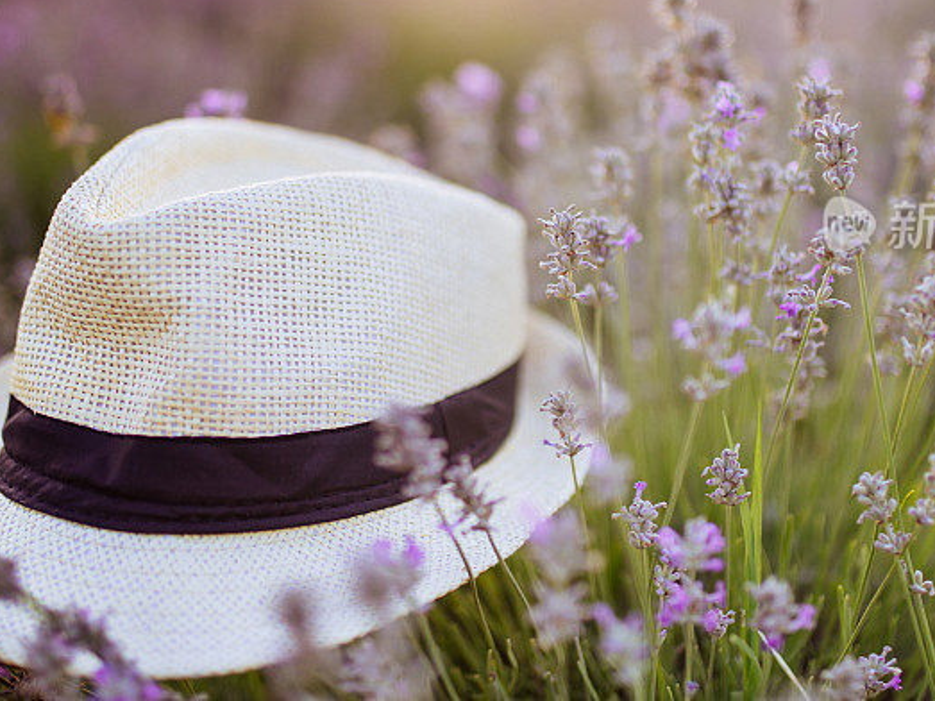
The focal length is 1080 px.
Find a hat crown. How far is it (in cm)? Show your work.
Pixel: (263, 287)
Opposite edges: (24, 304), (521, 272)
Size in the image = sqrt((521 - 24)^2 + (304 - 272)^2) = 498 px
Physical size ≈ 18.2 cm
Distance = focal length * physical size / size in the image = 1080 * 18.2 / 498 = 39.5 cm
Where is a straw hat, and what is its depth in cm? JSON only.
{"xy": [233, 397], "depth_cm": 37.6}
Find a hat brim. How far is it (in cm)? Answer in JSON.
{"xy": [185, 571], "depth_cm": 37.1}
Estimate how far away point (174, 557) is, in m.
0.375
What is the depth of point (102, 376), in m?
0.384
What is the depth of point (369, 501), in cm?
39.4
